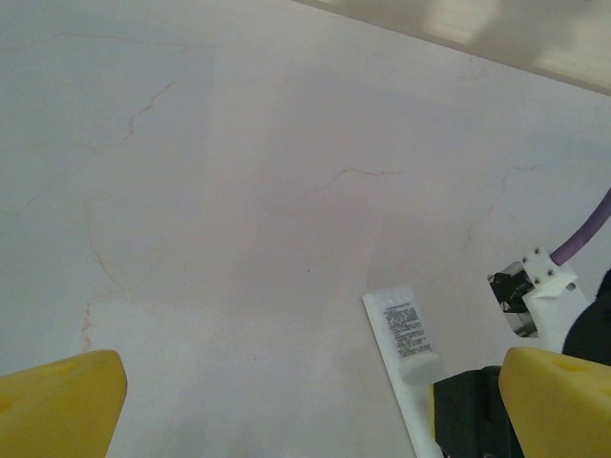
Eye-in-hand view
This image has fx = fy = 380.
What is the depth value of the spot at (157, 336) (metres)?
0.278 metres

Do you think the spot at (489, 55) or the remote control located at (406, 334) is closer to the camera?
the remote control located at (406, 334)

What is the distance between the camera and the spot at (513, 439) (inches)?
7.2 inches

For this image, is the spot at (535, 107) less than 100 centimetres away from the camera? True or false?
true

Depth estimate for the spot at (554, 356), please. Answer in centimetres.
8.4 centimetres

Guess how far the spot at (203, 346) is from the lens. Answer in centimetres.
28.3 centimetres

